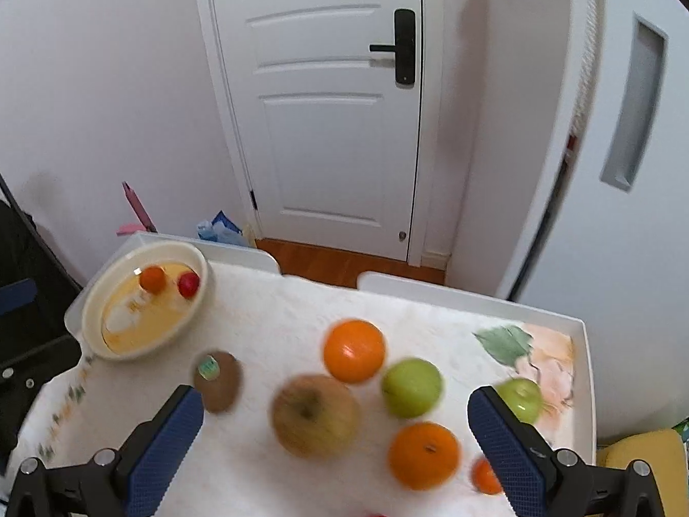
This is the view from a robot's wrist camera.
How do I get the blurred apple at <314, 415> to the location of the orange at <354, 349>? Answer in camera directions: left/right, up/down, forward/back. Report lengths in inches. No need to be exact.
right by 1 inch, then up by 2 inches, then forward by 2 inches

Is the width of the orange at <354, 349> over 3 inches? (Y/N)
N

